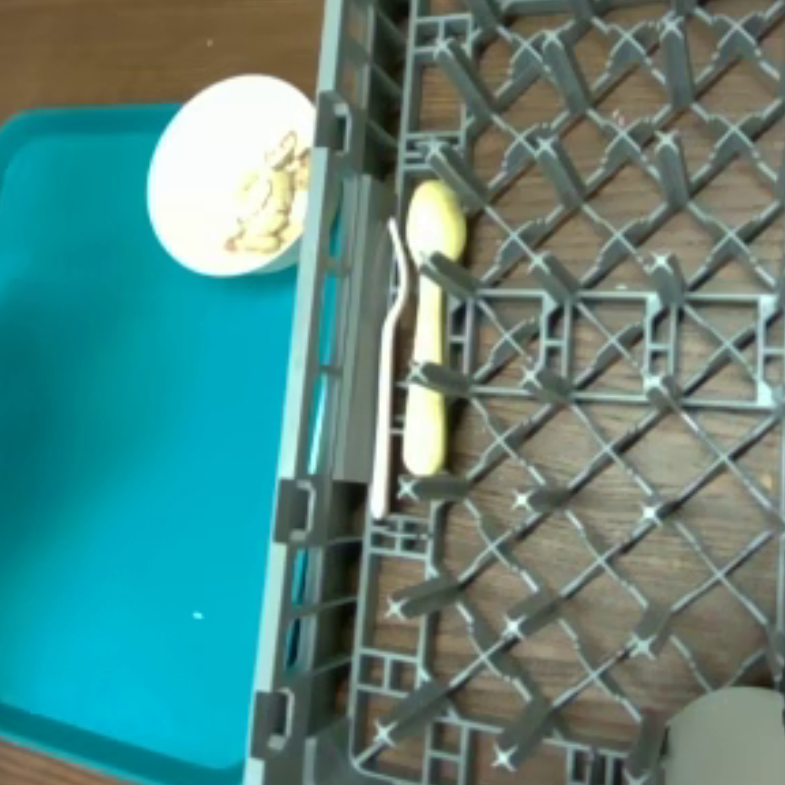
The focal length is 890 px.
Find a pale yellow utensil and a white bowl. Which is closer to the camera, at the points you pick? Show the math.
Pale yellow utensil: at (442, 224), depth ≈ 46.7 cm
White bowl: at (249, 110), depth ≈ 54.6 cm
Comparison: 46.7 < 54.6
Closer to the camera: pale yellow utensil
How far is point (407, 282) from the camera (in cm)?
46.5
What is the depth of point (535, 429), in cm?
45.5
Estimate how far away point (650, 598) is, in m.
0.418
